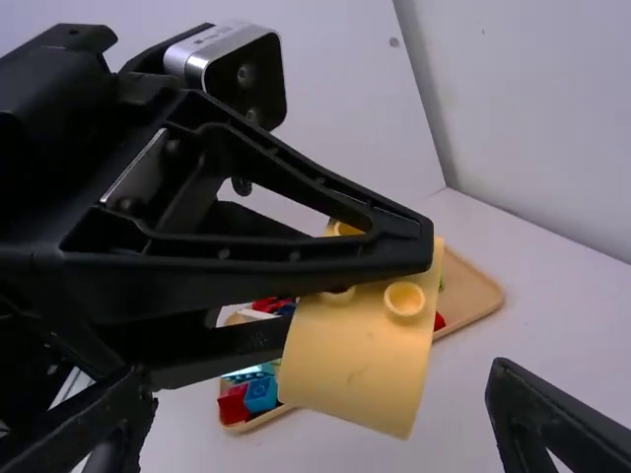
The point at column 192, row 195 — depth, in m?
I'd estimate 0.10 metres.
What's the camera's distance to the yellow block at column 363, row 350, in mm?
It's 86 millimetres away.
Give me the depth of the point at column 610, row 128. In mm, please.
Close to 418 millimetres.
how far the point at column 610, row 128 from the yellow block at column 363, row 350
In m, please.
Estimated: 0.48 metres.
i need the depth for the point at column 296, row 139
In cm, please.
I'd estimate 70 centimetres.
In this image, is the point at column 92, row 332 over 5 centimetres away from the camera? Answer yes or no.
yes
